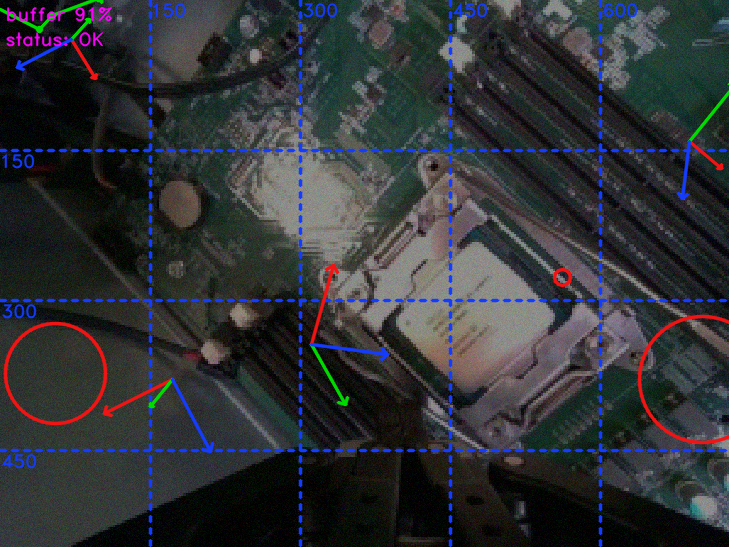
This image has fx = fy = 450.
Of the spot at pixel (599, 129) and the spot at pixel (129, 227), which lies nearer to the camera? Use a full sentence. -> Of the spot at pixel (599, 129) and the spot at pixel (129, 227), the shallower in depth is the spot at pixel (599, 129).
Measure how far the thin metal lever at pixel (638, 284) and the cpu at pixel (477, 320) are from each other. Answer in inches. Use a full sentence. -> Measured in 3D, the distance from the thin metal lever at pixel (638, 284) to the cpu at pixel (477, 320) is 2.0 inches.
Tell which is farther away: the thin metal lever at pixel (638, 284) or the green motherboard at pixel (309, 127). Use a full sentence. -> From the camera's viewpoint, the farther of the thin metal lever at pixel (638, 284) and the green motherboard at pixel (309, 127) is the green motherboard.
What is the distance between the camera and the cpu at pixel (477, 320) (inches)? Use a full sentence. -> The camera sees the cpu at pixel (477, 320) at a depth of 5.9 inches.
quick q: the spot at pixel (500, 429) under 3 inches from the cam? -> nope
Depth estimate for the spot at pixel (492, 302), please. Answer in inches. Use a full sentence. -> From the viewpoint of this photo, the spot at pixel (492, 302) is 5.8 inches away.
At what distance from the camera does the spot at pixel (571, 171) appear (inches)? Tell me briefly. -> The depth of the spot at pixel (571, 171) is 5.5 inches.
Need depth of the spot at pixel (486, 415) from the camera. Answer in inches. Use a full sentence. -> The z-distance from the camera to the spot at pixel (486, 415) is 6.1 inches.
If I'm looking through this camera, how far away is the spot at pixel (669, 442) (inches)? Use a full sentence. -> The distance between the camera and the spot at pixel (669, 442) comes out to 5.5 inches.
